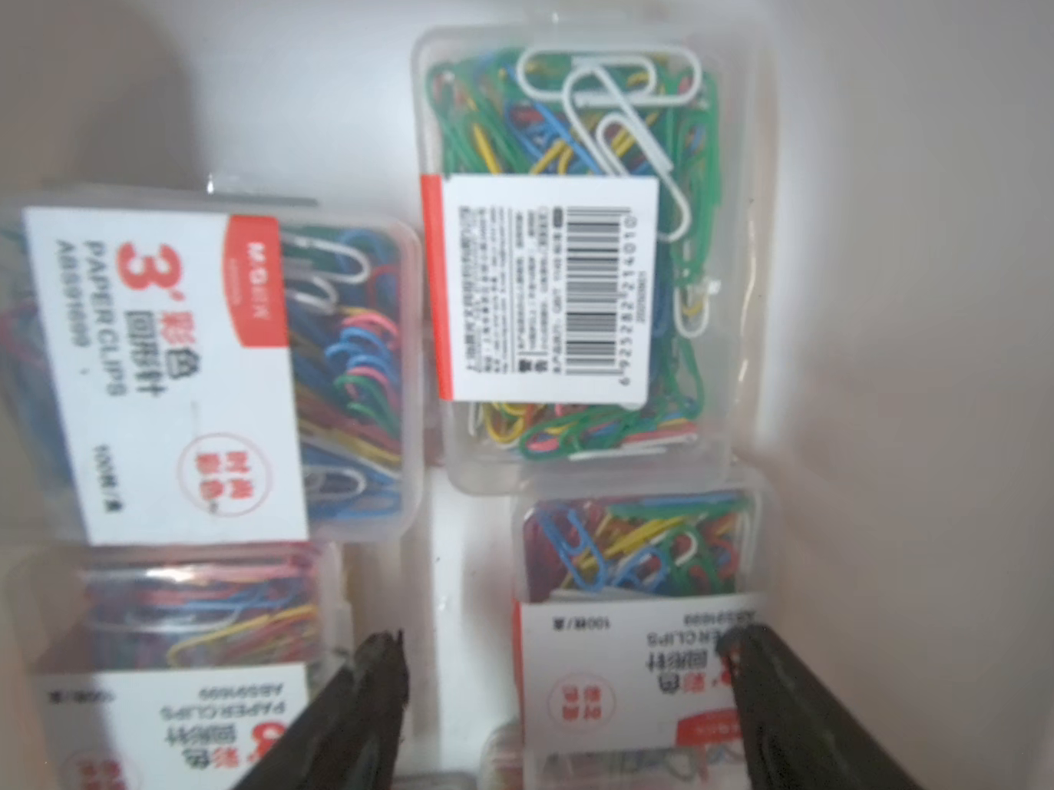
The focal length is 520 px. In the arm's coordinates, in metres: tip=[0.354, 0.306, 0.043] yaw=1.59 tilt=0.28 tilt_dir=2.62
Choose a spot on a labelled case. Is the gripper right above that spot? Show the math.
Labelled case: pixel (494, 123)
Where the gripper would land: (561, 649)
Gap right in the image ≈ -0.011 m
Gap up in the image ≈ 0.088 m
Image right, in the arm's axes = (cos(yaw), sin(yaw)) = (cos(1.59), sin(1.59)) = (-0.019, 1.000)
Image up, in the arm's axes = (-sin(yaw), cos(yaw)) = (-1.000, -0.019)
Move = gap right * image right + gap up * image up = -0.011 * (-0.019, 1.000) + 0.088 * (-1.000, -0.019) = (-0.088, -0.013) m
New position = tip + move = (0.354, 0.306) + (-0.088, -0.013) = (0.266, 0.293) m
Distance to move = sqrt((-0.088)^2 + (-0.013)^2) = 0.089 m
Lined up (within 0.02 m)? 0.089 >= 0.02, so no
